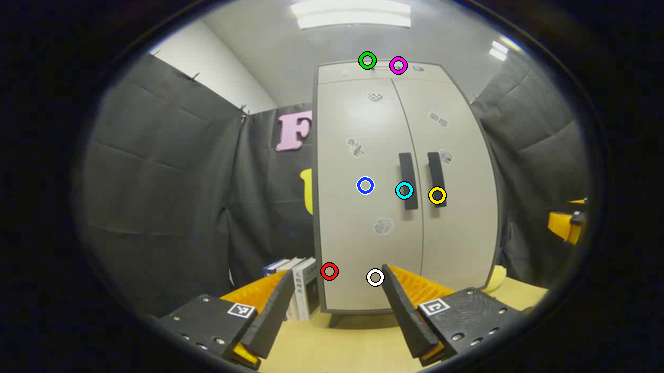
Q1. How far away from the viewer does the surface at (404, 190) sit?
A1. Roughly 223 mm from the viewpoint.

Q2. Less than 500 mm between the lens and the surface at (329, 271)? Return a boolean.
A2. true

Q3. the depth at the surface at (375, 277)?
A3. The surface at (375, 277) sits about 224 mm away.

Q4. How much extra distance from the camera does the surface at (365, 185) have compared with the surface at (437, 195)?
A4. Roughly 45 mm farther from the camera.

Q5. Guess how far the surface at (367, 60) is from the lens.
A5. Approximately 318 mm.

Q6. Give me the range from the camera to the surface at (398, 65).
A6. The surface at (398, 65) sits about 298 mm away.

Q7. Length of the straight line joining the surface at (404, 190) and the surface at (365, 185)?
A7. About 61 mm, straight-line.

